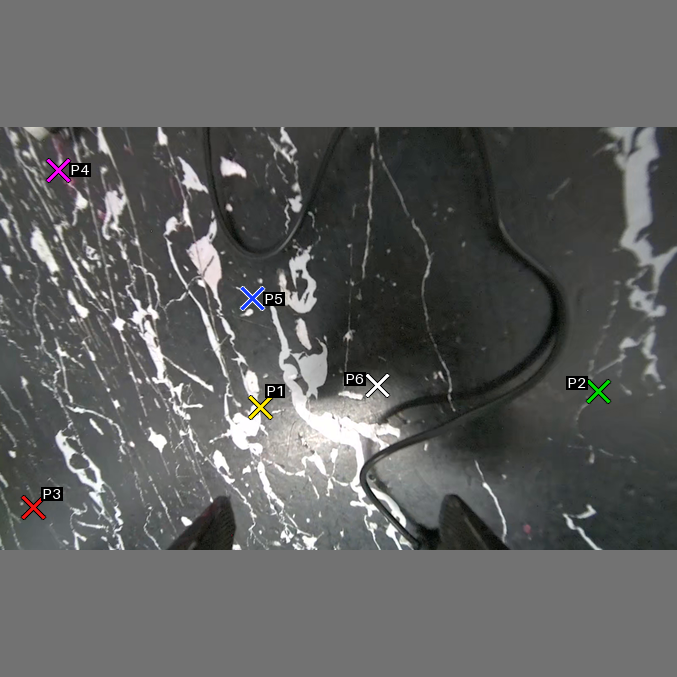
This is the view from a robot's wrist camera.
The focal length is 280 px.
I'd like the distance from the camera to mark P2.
9.5 centimetres

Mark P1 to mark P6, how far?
5.5 centimetres

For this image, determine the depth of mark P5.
11.8 centimetres

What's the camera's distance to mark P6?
11.3 centimetres

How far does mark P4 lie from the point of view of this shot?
12.6 centimetres

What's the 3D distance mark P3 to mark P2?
33.7 centimetres

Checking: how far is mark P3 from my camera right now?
19.6 centimetres

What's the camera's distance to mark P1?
12.9 centimetres

